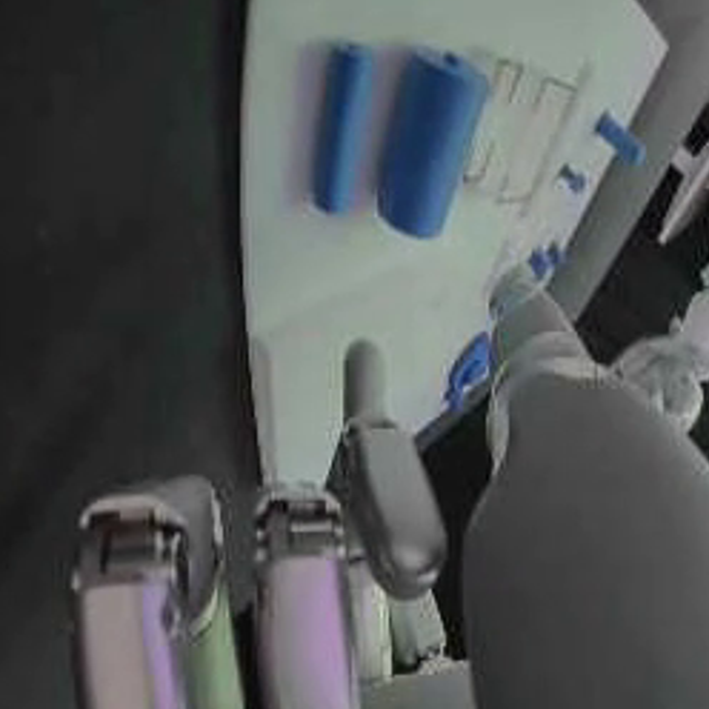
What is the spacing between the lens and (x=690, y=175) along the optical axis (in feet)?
3.718

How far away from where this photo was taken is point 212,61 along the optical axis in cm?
10.7

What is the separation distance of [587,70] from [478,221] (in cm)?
11.9

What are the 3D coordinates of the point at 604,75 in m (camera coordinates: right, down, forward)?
(0.174, -0.181, 0.229)

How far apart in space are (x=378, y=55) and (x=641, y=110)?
360mm

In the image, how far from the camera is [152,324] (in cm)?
14.4

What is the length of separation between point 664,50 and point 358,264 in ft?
1.147

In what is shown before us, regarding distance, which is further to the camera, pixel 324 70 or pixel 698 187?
pixel 698 187

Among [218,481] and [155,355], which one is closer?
[155,355]

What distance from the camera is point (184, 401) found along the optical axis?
0.176 metres

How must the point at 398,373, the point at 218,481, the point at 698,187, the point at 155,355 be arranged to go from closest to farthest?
the point at 155,355, the point at 218,481, the point at 398,373, the point at 698,187

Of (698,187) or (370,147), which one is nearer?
(370,147)

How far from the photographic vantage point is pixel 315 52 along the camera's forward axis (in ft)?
0.401

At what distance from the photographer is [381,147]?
166mm

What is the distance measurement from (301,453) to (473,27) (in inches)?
9.05

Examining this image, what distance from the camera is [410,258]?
9.06 inches

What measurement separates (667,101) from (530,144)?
1.126 feet

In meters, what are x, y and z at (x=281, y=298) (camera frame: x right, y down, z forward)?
(-0.034, -0.021, 0.180)

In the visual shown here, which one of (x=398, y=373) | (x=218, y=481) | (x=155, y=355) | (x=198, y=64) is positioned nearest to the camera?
(x=198, y=64)

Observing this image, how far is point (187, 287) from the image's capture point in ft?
0.481

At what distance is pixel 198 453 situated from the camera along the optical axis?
0.661 feet

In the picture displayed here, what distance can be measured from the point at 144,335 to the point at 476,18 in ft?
0.563

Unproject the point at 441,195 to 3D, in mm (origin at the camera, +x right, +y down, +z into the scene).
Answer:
(34, -54, 155)
